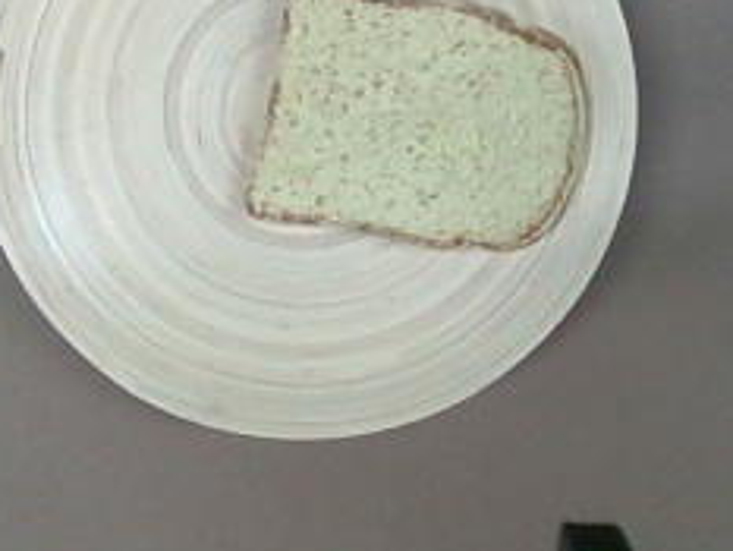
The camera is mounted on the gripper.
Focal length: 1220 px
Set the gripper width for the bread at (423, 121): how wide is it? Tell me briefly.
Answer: It's about 14.0 centimetres across.
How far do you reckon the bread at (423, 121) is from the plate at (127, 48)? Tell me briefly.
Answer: Just about 14.3 centimetres.
